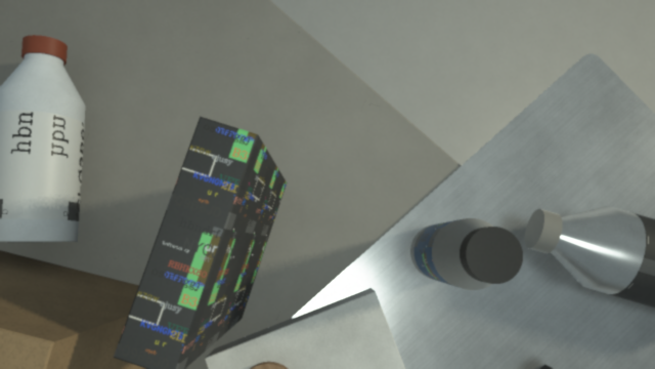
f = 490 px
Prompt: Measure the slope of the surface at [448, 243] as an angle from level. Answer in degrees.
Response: Roughly 72 degrees

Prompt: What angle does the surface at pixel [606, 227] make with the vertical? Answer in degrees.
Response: Roughly 50 degrees

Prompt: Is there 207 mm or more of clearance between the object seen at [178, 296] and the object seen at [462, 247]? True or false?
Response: False

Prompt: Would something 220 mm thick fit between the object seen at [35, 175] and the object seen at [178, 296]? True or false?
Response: False

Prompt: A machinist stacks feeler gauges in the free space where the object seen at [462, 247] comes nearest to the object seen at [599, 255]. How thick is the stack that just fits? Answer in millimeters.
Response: Roughly 38 mm

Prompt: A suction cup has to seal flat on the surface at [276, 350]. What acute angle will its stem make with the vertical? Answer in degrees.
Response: Roughly 0 degrees

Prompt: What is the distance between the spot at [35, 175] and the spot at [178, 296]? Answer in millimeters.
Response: Roughly 192 mm

